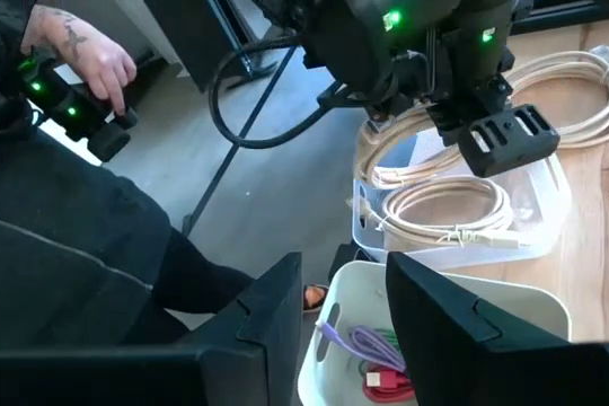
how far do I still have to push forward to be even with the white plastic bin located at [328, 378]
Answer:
0.172 metres
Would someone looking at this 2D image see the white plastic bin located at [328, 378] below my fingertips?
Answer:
yes
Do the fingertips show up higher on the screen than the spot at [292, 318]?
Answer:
yes
